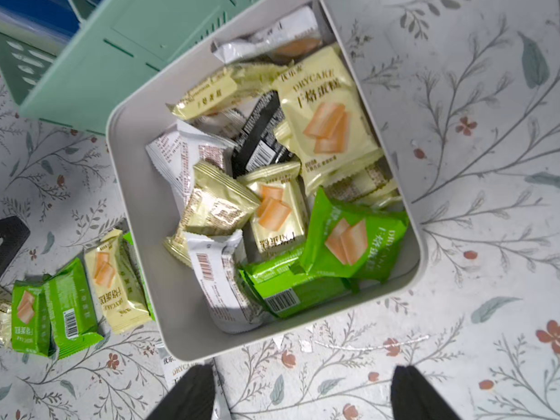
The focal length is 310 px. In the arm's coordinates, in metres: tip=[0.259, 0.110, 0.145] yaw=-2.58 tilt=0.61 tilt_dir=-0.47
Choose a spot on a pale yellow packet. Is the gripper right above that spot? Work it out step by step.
Pale yellow packet: pixel (116, 289)
Spot straight below the gripper: (356, 310)
Gap right in the picture ≈ -0.230 m
Gap up in the picture ≈ -0.012 m (measured parallel to the ground, though from here the point appears above the landing spot)
Picture right, in the arm's axes = (cos(yaw), sin(yaw)) = (cos(-2.58), sin(-2.58)) = (-0.846, -0.533)
Picture up, in the arm's axes = (-sin(yaw), cos(yaw)) = (0.533, -0.846)
Move = gap right × picture right + gap up × picture up = -0.230 × (-0.846, -0.533) + (-0.012) × (0.533, -0.846) = (0.188, 0.133) m
Target = tip + move = (0.259, 0.110) + (0.188, 0.133) = (0.447, 0.243) m
Length of the move = √(0.188² + 0.133²) = 0.230 m
Lined up (within 0.02 m)? 0.230 ≥ 0.02, so no
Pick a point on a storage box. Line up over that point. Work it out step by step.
Storage box: pixel (141, 118)
Spot straight below the gripper: (356, 310)
Gap right in the picture ≈ -0.178 m
Gap up in the picture ≈ 0.125 m
Picture right, in the arm's axes = (cos(yaw), sin(yaw)) = (cos(-2.58), sin(-2.58)) = (-0.846, -0.533)
Picture up, in the arm's axes = (-sin(yaw), cos(yaw)) = (0.533, -0.846)
Move = gap right × picture right + gap up × picture up = -0.178 × (-0.846, -0.533) + 0.125 × (0.533, -0.846) = (0.217, -0.011) m
Target = tip + move = (0.259, 0.110) + (0.217, -0.011) = (0.476, 0.099) m
Length of the move = √(0.217² + (-0.011)²) = 0.217 m
Lined up already (within 0.02 m)? 0.217 ≥ 0.02, so no
